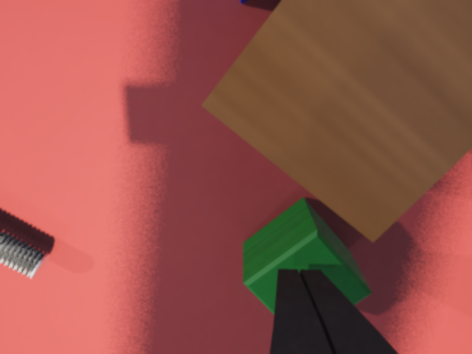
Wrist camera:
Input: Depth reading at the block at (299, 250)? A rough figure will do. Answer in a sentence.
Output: The picture puts the block at (299, 250) at a depth of 12 cm.
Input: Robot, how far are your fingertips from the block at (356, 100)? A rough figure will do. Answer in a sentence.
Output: The block at (356, 100) sits 7 cm from the gripper's fingertips.
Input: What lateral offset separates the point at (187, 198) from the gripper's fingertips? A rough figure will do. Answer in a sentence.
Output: Lining my fingers up with the point at (187, 198) takes a sideways move of 4 cm left.
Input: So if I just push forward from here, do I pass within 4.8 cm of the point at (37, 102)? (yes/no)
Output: no
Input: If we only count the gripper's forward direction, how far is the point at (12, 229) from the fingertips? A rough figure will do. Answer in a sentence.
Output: Along the gripper's pointing direction, the point at (12, 229) lies ahead of the fingertips by 4 cm.
